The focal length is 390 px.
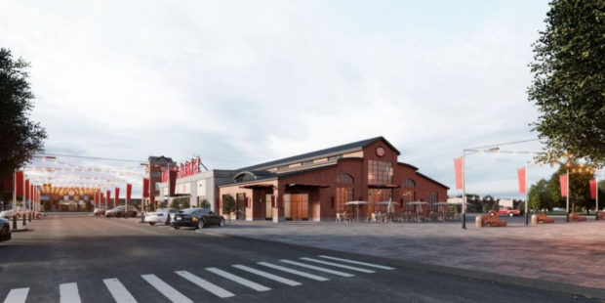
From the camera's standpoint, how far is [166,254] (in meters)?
14.1

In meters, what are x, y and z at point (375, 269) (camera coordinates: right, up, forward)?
(2.07, -3.35, 11.22)

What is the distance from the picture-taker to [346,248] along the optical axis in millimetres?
15555

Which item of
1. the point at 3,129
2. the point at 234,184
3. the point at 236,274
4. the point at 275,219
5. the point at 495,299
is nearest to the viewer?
the point at 495,299

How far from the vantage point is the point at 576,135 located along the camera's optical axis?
15156mm

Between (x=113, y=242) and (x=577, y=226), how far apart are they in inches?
1375

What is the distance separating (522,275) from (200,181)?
53.2 meters

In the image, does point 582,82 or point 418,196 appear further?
point 418,196

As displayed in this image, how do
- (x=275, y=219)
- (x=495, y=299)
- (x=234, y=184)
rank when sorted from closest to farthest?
1. (x=495, y=299)
2. (x=275, y=219)
3. (x=234, y=184)

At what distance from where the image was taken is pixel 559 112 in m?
14.8

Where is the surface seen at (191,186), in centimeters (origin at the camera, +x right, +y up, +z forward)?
(-1769, -553, 6288)

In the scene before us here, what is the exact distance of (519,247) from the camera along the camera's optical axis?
52.5 ft

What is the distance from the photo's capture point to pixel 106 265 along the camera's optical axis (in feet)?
37.6

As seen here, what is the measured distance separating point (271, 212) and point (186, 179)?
2589 centimetres

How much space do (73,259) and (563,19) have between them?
18.2 metres

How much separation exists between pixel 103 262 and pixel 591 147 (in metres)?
18.2

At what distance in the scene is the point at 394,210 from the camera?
49.0 metres

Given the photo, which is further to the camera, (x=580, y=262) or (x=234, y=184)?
(x=234, y=184)

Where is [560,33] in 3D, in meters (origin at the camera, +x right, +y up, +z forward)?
(8.77, 3.99, 13.37)

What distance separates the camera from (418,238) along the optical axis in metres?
20.2

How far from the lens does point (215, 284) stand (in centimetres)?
867

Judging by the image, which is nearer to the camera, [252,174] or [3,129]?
[3,129]

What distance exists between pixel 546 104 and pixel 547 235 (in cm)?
1109
